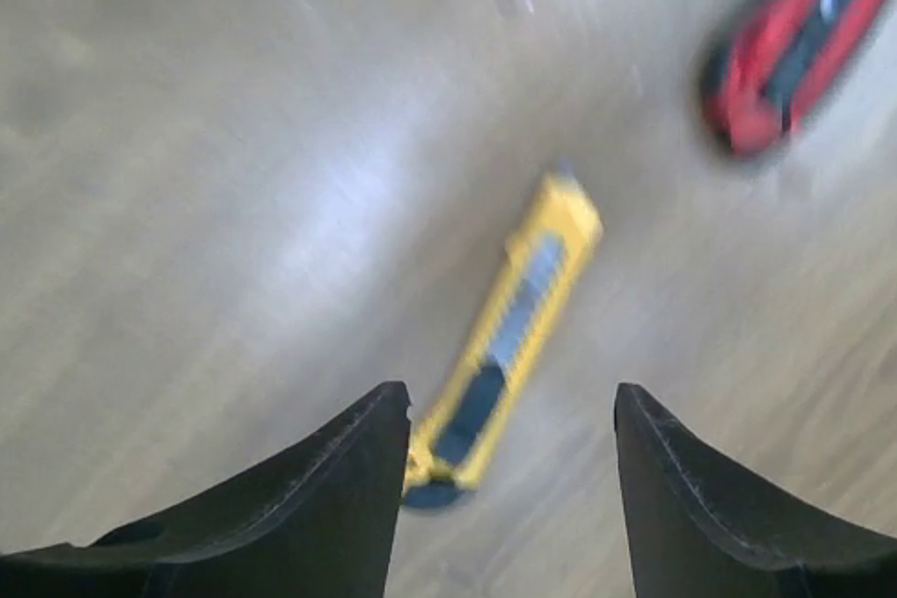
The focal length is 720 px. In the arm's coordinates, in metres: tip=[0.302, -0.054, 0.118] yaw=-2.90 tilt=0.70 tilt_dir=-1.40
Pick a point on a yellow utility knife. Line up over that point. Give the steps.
Yellow utility knife: at (547, 254)
Going straight down, the gripper lands at: (505, 313)
Offset right in the picture ≈ 0.014 m
Offset up in the picture ≈ 0.020 m
Picture right, in the arm's axes = (cos(yaw), sin(yaw)) = (cos(-2.90), sin(-2.90)) = (-0.971, -0.239)
Picture up, in the arm's axes = (-sin(yaw), cos(yaw)) = (0.239, -0.971)
Move = offset right · picture right + offset up · picture up = 0.014 · (-0.971, -0.239) + 0.020 · (0.239, -0.971) = (-0.009, -0.023) m
New position = tip + move = (0.302, -0.054) + (-0.009, -0.023) = (0.293, -0.077) m
Length of the move = √((-0.009)² + (-0.023)²) = 0.025 m
Lined up to begin with (within 0.02 m)? 0.025 ≥ 0.02, so no
